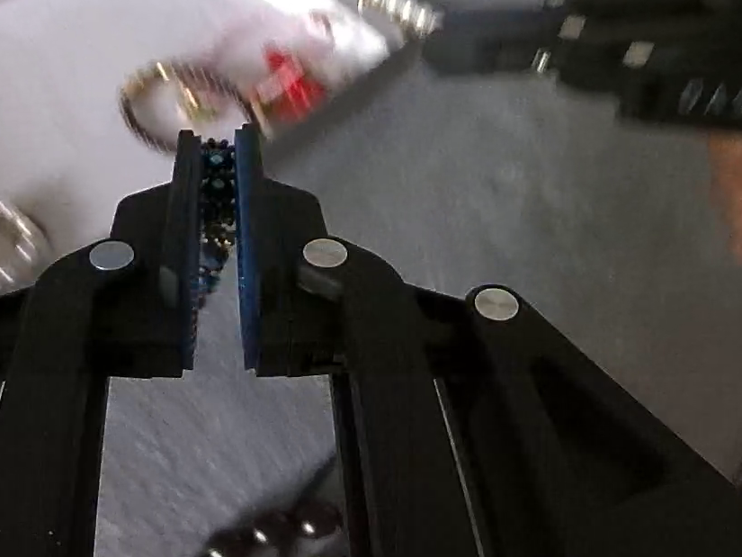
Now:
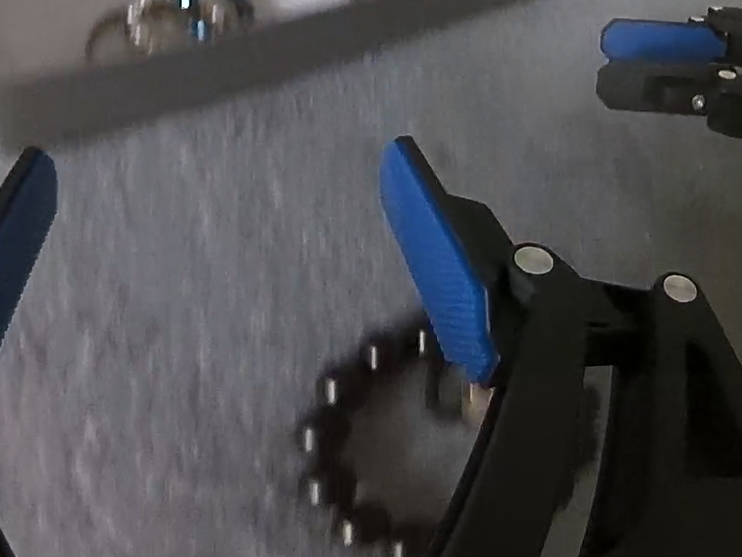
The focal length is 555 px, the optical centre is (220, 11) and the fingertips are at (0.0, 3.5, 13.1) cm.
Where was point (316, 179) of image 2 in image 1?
[148, 395]
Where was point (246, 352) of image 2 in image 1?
[106, 554]
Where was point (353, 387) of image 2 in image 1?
out of view
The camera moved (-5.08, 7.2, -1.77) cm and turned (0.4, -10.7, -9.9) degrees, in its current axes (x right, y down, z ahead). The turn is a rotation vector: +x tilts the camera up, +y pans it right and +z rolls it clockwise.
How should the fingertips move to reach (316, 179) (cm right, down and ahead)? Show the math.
In image 1: (148, 395)
Lens distortion: too large to triangulate
Depth by eye ~ 17.8 cm
Right of the camera ~ 3.2 cm
Down from the camera ~ 5.6 cm
Offset = (right, down, depth) - fingertips = (3.2, 5.6, 17.8) - (0.0, 3.5, 13.1) = (3.2, 2.1, 4.7) cm
Between the fingers? no
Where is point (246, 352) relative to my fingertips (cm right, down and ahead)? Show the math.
In image 1: (106, 554)
Lens distortion: too large to triangulate
Depth by eye ~ 13.0 cm
Right of the camera ~ 0.7 cm
Down from the camera ~ 9.2 cm
Offset = (right, down, depth) - fingertips = (0.7, 9.2, 13.0) - (0.0, 3.5, 13.1) = (0.7, 5.7, -0.1) cm
Between the fingers? no
